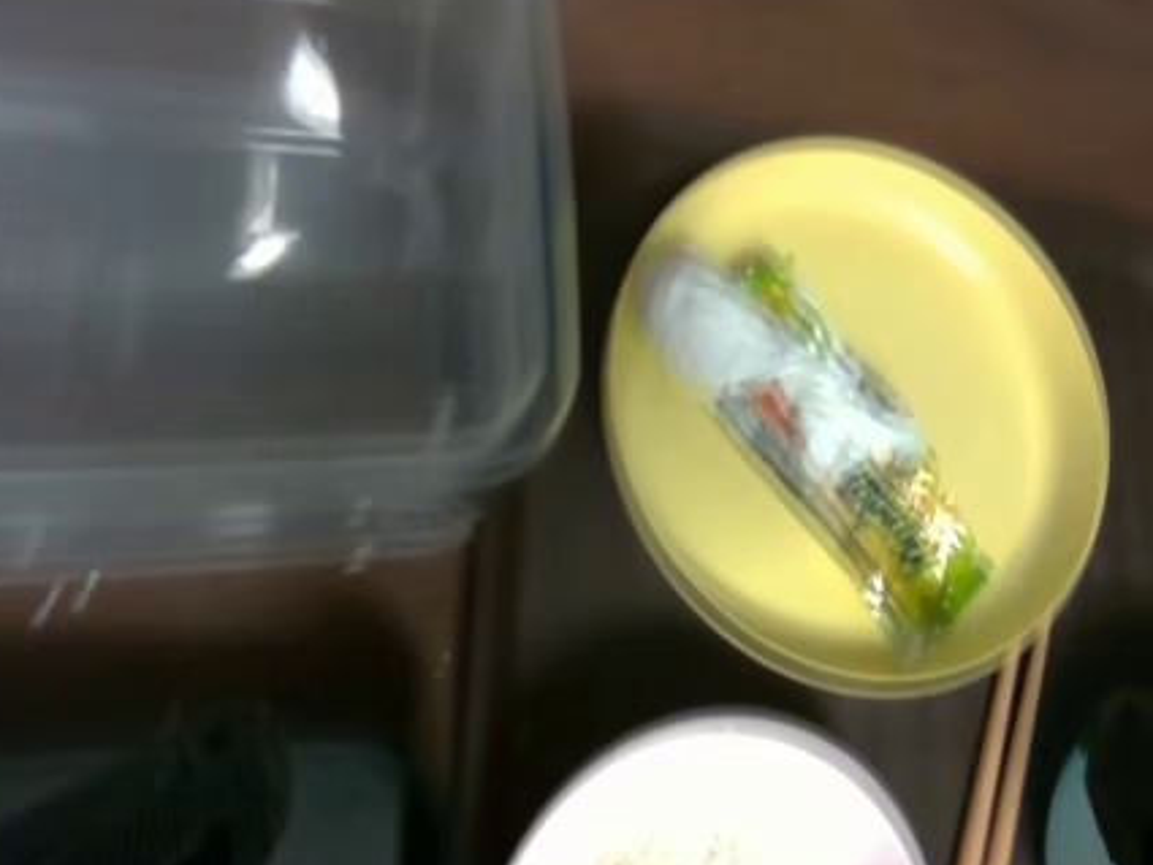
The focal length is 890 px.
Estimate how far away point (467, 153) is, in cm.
28.7
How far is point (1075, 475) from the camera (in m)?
0.315
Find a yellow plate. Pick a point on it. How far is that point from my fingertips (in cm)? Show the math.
Where the fingertips would meet: pixel (674, 741), depth: about 9.5 cm
Yellow plate: pixel (931, 280), depth: about 32.7 cm
Ahead = object depth - fingertip depth = 32.7 - 9.5 = 23.2 cm
Right of the fingertips: about 9.3 cm
Down from the fingertips: about -8.9 cm
Straight-line distance = sqrt(ahead^2 + right^2 + down^2) = sqrt(23.2^2 + 9.3^2 + (-8.9)^2) = 26.5 cm
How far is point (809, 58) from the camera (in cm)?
34.4
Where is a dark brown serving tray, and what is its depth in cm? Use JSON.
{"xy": [595, 657], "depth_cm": 26.5}
